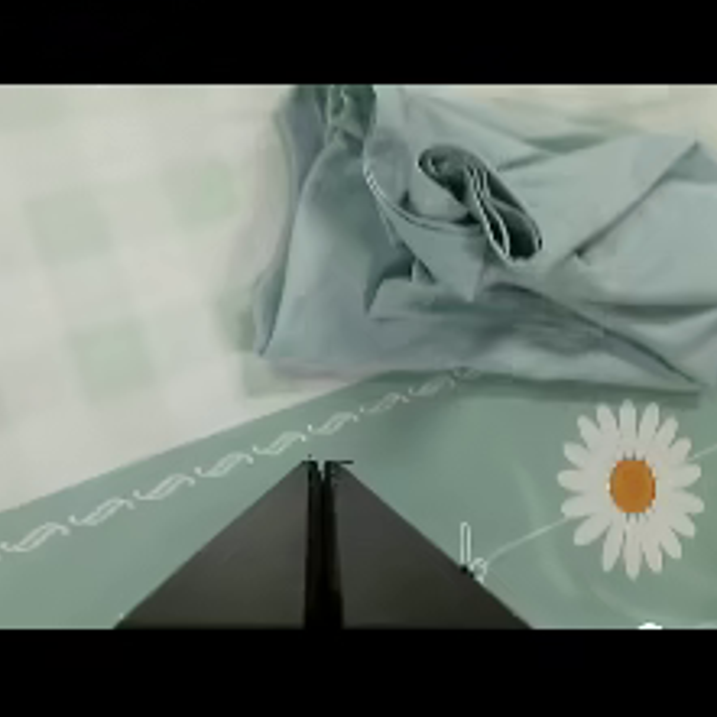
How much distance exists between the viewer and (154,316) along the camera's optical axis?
42.2cm

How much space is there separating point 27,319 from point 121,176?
9.4 cm

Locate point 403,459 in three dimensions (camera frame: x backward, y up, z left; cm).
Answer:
(-46.5, -6.0, -2.7)

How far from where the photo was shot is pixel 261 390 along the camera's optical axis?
43.8 cm

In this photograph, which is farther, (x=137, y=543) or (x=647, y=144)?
(x=647, y=144)

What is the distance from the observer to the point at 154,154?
0.435m

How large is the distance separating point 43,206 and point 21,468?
138 mm

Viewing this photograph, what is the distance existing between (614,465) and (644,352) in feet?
0.281

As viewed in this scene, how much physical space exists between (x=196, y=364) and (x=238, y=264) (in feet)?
0.210

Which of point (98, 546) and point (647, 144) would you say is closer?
point (98, 546)

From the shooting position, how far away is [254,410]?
1.427ft

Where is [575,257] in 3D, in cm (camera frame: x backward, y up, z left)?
(-50.1, 6.4, -13.8)

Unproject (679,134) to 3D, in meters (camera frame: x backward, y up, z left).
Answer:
(-0.541, 0.153, -0.219)

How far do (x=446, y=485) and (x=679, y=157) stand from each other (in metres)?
0.275

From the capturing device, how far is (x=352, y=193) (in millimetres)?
474

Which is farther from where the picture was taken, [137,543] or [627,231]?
[627,231]

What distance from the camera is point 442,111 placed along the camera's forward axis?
49.9cm

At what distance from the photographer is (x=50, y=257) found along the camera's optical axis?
0.405 metres

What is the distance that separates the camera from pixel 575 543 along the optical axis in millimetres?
505

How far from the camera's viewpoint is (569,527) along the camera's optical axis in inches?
19.87

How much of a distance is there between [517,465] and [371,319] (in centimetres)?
13.3
